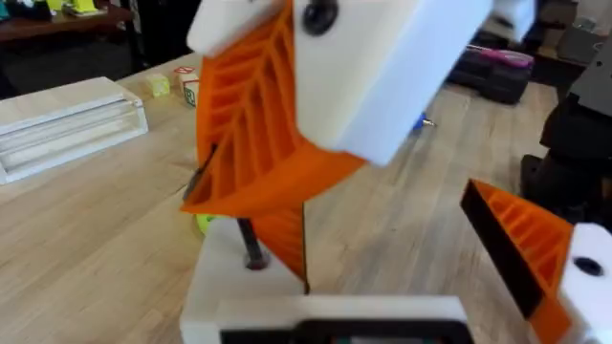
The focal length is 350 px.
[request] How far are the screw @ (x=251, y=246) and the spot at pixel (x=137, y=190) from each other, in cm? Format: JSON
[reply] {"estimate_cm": 35.5}
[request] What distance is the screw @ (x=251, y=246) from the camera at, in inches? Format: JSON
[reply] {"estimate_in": 4.4}
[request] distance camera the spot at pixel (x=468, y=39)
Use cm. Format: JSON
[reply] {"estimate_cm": 9.6}
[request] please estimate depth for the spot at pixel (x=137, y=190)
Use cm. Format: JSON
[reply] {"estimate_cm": 41.7}
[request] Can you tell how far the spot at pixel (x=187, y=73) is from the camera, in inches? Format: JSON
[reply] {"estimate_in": 24.8}
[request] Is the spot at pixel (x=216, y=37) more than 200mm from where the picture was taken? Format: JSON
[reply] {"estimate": false}
